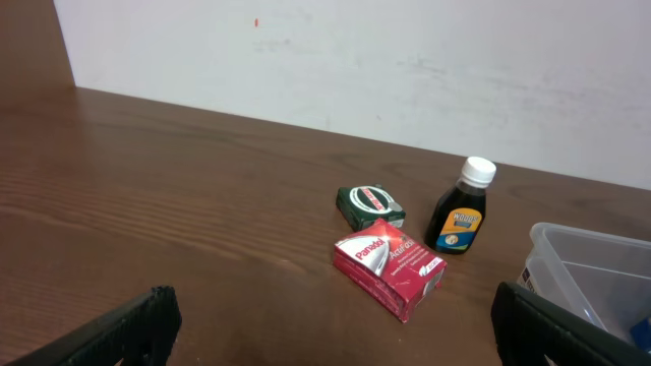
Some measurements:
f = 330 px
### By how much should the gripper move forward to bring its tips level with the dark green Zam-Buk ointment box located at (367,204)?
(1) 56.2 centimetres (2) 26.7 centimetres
2

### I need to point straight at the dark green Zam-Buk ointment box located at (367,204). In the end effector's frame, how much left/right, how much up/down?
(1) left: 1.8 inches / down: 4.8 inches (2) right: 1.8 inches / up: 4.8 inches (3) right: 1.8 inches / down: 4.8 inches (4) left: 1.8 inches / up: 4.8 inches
3

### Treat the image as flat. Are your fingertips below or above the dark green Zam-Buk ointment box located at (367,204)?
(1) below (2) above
1

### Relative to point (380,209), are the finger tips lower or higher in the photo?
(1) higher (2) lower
2

